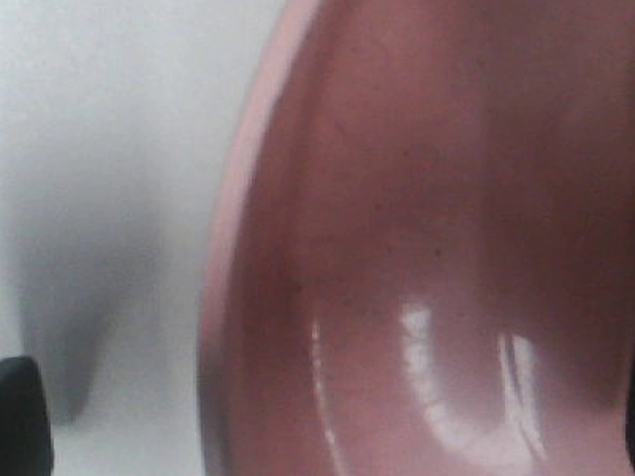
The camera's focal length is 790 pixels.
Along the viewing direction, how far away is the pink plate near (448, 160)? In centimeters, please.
around 11 centimeters
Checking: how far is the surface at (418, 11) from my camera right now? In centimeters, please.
around 11 centimeters
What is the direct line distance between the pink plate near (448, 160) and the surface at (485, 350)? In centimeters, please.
around 3 centimeters
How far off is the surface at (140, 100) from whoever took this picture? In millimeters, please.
around 112 millimeters
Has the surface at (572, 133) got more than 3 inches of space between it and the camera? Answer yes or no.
yes
